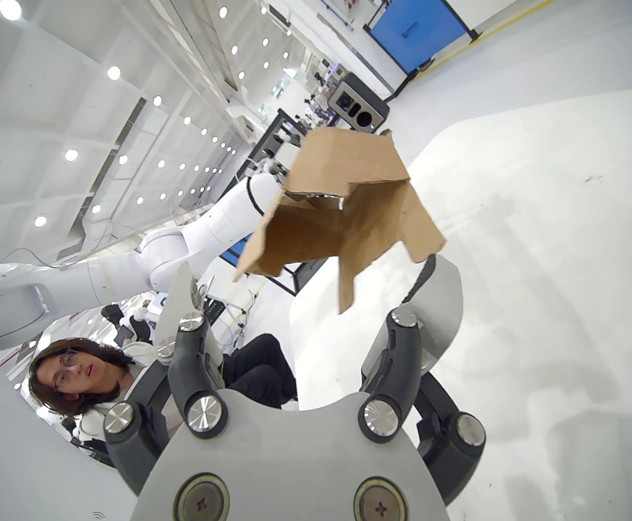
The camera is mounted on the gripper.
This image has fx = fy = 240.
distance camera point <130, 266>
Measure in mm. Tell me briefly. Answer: Along the camera's viewing axis, point <130, 266> is 420 mm out.
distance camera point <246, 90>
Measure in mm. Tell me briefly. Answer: Along the camera's viewing axis, point <246, 90> is 4996 mm out.
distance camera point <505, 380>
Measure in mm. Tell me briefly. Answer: Along the camera's viewing axis, point <505, 380> is 183 mm out.
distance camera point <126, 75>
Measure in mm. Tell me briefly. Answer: Along the camera's viewing axis, point <126, 75> is 3219 mm out.
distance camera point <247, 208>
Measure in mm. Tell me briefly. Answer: Along the camera's viewing axis, point <247, 208> is 370 mm out.
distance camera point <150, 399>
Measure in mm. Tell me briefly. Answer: Along the camera's viewing axis, point <150, 399> is 74 mm out.
